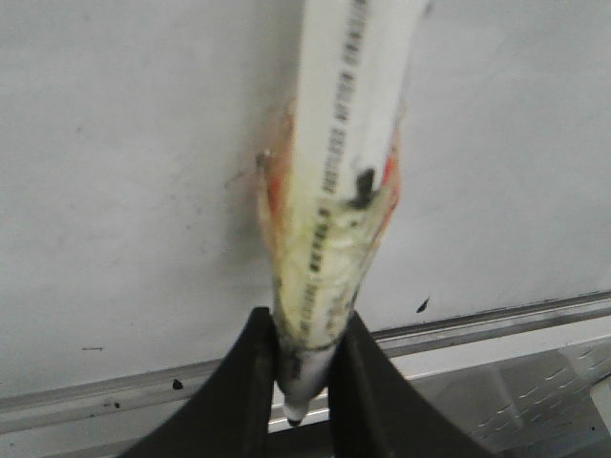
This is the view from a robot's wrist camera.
<question>How far does point (375, 367) lie from the point of view of this shot, in cm? A rough figure will do. Format: JSON</question>
<answer>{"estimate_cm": 9}</answer>
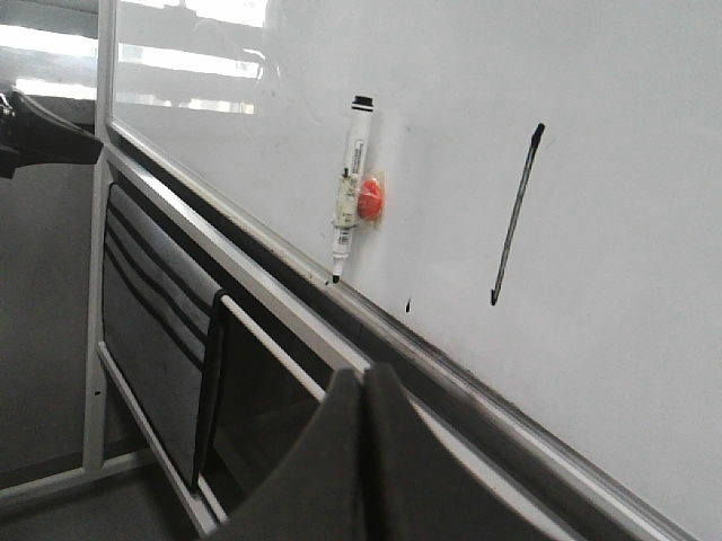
<question>How far does point (557, 365) lie from the point of view of this shot, in cm? A rough figure will do. Format: JSON</question>
<answer>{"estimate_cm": 29}</answer>
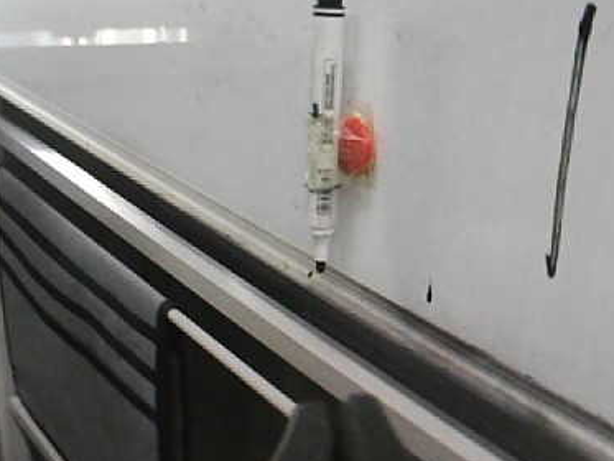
<question>How far does point (25, 198) lie from the point of view of this shot, in cm? A rough figure will do. Format: JSON</question>
<answer>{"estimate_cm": 83}</answer>
